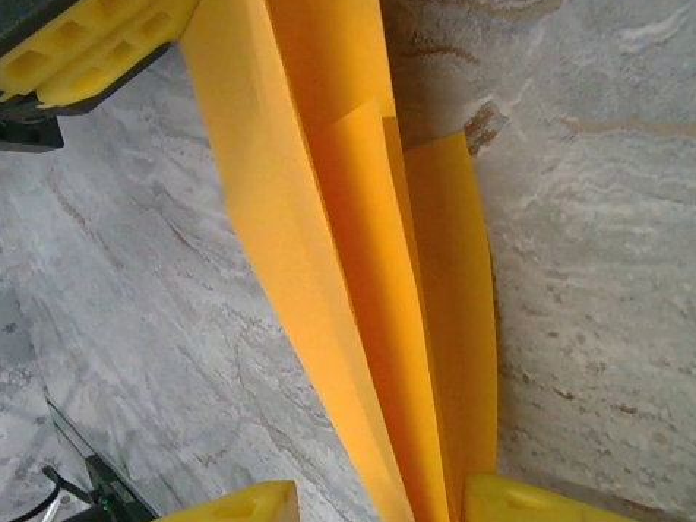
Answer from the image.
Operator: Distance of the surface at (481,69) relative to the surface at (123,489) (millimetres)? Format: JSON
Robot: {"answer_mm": 445}
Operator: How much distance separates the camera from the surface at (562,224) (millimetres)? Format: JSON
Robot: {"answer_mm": 87}
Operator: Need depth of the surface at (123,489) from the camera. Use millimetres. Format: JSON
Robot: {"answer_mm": 436}
